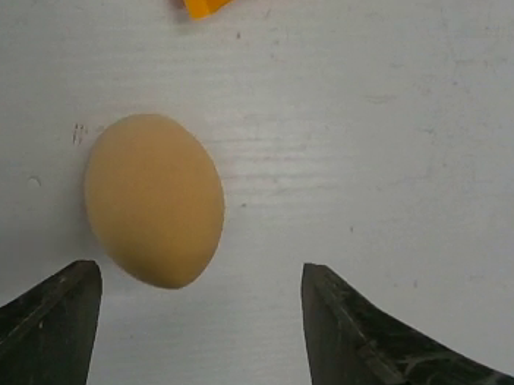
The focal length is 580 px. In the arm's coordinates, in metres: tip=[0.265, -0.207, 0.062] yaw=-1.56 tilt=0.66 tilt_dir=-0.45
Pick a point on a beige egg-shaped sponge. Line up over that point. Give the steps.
Beige egg-shaped sponge: at (154, 201)
Spot straight below the gripper: (192, 266)
Offset right in the picture: about -0.008 m
Offset up in the picture: about 0.017 m
Picture right, in the arm's axes = (cos(yaw), sin(yaw)) = (cos(-1.56), sin(-1.56)) = (0.011, -1.000)
Picture up, in the arm's axes = (-sin(yaw), cos(yaw)) = (1.000, 0.011)
Move = offset right * picture right + offset up * picture up = -0.008 * (0.011, -1.000) + 0.017 * (1.000, 0.011) = (0.017, 0.008) m
New position = tip + move = (0.265, -0.207) + (0.017, 0.008) = (0.282, -0.199) m
Length of the move = sqrt(0.017^2 + 0.008^2) = 0.019 m
Lined up to begin with (within 0.02 m)? 0.019 < 0.02, so yes
